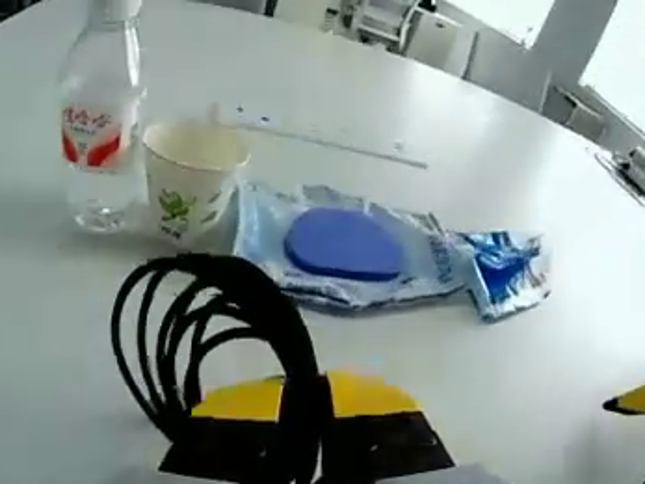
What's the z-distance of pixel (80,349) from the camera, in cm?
19.9 cm.
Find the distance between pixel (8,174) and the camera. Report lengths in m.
0.258 m.
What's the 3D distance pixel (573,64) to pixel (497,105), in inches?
78.8 in.
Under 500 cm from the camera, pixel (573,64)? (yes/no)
Yes.
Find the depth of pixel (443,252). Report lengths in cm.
36.1 cm.
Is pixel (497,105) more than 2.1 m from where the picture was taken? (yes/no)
No.
